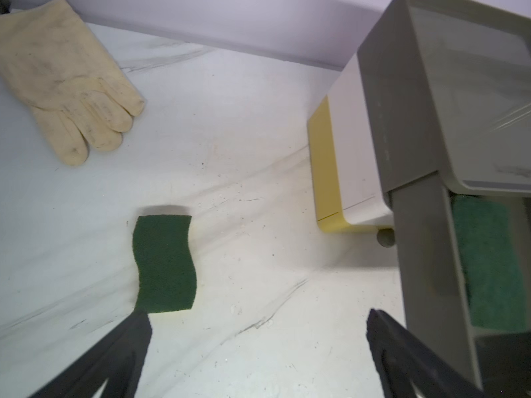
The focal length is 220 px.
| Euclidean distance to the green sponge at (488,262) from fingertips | 0.239 m |
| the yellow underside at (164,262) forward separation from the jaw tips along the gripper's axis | 0.152 m |
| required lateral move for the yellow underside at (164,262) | Left |
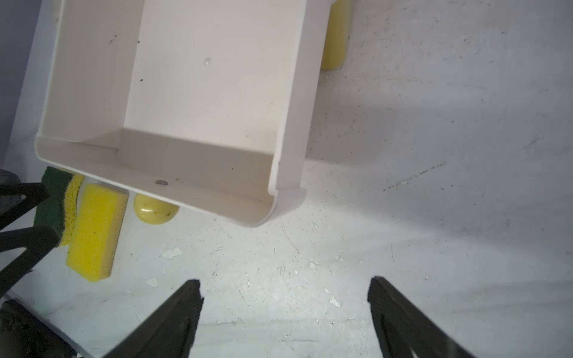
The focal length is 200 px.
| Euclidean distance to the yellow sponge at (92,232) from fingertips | 0.328 m |
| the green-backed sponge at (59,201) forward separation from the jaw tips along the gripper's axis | 0.199 m |
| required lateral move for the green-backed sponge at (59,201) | Left |
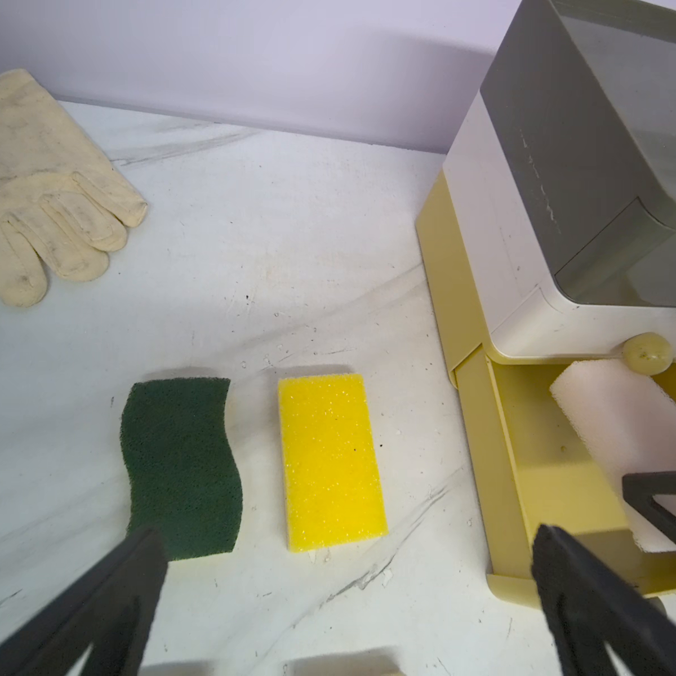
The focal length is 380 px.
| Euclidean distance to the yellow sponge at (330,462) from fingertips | 0.187 m |
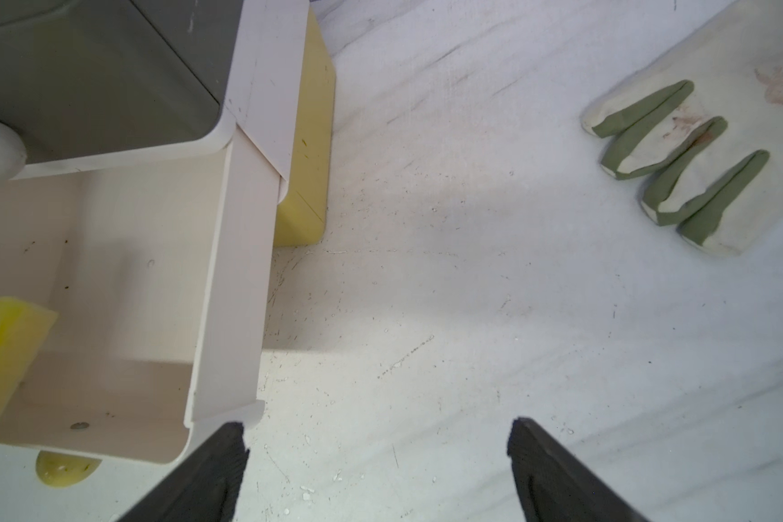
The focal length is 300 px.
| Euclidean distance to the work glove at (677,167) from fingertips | 0.288 m |
